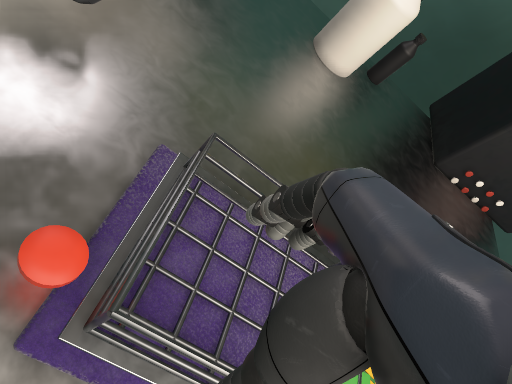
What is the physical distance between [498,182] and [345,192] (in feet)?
4.794

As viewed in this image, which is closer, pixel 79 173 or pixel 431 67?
pixel 79 173

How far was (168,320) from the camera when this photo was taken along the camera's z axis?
0.500 m

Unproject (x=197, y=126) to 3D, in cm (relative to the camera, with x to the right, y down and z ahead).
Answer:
(-11.9, -13.3, 71.6)

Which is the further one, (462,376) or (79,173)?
(79,173)

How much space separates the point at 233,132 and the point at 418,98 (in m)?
2.039

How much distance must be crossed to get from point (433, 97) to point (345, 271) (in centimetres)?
261.0

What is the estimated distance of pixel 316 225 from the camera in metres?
0.128

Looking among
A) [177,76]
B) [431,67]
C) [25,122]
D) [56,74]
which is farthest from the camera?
[431,67]

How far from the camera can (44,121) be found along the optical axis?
1.757 ft

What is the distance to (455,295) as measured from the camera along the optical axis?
72 millimetres

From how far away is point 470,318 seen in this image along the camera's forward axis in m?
0.068

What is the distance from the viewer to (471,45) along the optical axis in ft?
6.770

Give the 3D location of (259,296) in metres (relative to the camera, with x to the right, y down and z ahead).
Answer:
(0.006, 0.180, 0.607)

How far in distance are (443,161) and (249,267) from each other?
3.340ft

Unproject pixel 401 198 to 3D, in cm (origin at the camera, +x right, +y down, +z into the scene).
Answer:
(4.7, 0.2, 11.3)

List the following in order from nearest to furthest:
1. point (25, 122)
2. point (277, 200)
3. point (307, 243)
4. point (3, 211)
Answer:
point (277, 200)
point (307, 243)
point (3, 211)
point (25, 122)

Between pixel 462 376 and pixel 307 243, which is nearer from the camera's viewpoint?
pixel 462 376

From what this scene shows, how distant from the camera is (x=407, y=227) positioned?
0.316 ft

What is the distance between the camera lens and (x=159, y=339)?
373 millimetres

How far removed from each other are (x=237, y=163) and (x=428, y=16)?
189.5 cm

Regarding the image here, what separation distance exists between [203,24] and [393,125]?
772mm

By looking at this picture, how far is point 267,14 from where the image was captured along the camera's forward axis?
1090mm
